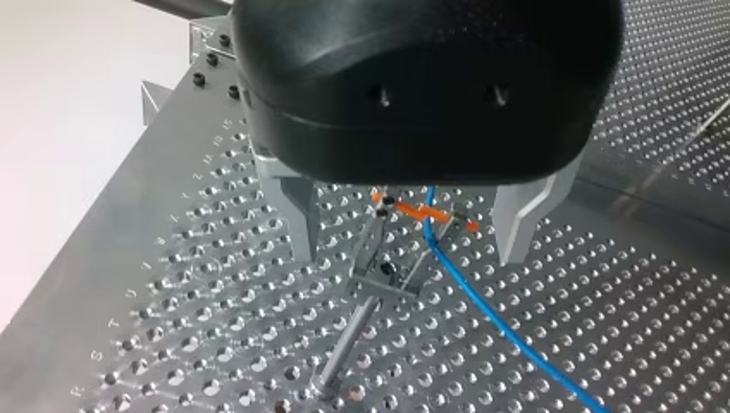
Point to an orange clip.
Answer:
(422,210)

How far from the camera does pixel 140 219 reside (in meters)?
0.339

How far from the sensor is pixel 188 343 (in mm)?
299

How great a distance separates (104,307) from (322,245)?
139 mm

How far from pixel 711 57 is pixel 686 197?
352 millimetres

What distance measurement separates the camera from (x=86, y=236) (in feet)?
1.054

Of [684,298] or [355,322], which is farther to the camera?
[684,298]

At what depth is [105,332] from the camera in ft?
0.953

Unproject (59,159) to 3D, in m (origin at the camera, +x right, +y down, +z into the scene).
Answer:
(-0.227, -0.046, 0.382)

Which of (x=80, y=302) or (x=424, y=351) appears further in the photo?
(x=424, y=351)

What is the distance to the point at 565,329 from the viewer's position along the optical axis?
37.9 cm

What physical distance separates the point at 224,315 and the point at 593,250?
30.1 centimetres

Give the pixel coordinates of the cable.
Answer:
[481, 302]

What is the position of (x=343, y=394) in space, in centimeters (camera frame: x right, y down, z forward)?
(-1.6, 10.1, 30.6)

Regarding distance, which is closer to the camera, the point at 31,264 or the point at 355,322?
the point at 355,322

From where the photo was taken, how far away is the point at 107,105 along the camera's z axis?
1.403 ft

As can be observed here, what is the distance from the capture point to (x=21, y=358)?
0.271 meters

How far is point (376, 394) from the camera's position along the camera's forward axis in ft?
1.019

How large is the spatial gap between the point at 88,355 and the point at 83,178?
5.88 inches
